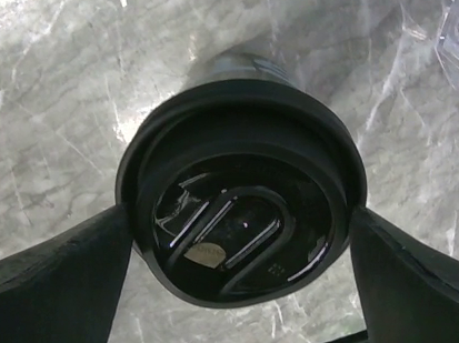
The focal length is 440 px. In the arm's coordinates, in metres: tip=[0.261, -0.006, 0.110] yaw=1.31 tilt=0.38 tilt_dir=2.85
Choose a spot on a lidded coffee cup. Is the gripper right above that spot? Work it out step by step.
Lidded coffee cup: at (240, 193)
Spot straight below the gripper: (238, 217)
Error right in the image ≈ 0.001 m
Error up in the image ≈ 0.014 m
Image right, in the arm's axes = (cos(yaw), sin(yaw)) = (cos(1.31), sin(1.31)) = (0.258, 0.966)
Image up, in the arm's axes = (-sin(yaw), cos(yaw)) = (-0.966, 0.258)
Move = error right × image right + error up × image up = 0.001 × (0.258, 0.966) + 0.014 × (-0.966, 0.258) = (-0.013, 0.005) m
Target = tip + move = (0.261, -0.006) + (-0.013, 0.005) = (0.248, -0.001) m
Distance to move = √((-0.013)² + 0.005²) = 0.014 m
Lined up (within 0.02 m)? 0.014 < 0.02, so yes
